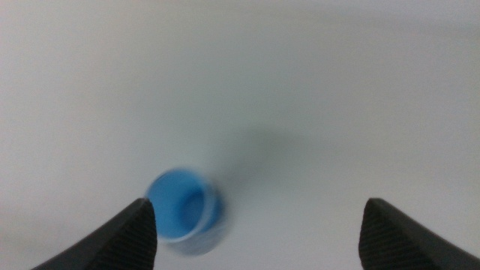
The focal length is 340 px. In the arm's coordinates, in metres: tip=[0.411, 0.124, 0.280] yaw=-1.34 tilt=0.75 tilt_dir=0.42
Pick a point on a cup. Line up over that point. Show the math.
Cup: pixel (182, 210)
Going straight down, the gripper lands at: (290, 260)
Gap right in the picture ~ -0.117 m
Gap up in the picture ~ 0.052 m
Picture right, in the arm's axes = (cos(yaw), sin(yaw)) = (cos(-1.34), sin(-1.34)) = (0.229, -0.973)
Picture up, in the arm's axes = (-sin(yaw), cos(yaw)) = (0.973, 0.229)
Move = gap right * picture right + gap up * picture up = -0.117 * (0.229, -0.973) + 0.052 * (0.973, 0.229) = (0.024, 0.126) m
New position = tip + move = (0.411, 0.124) + (0.024, 0.126) = (0.435, 0.250) m
Distance to move = sqrt(0.024**2 + 0.126**2) = 0.128 m
Lined up to begin with (within 0.02 m)? 0.128 >= 0.02, so no
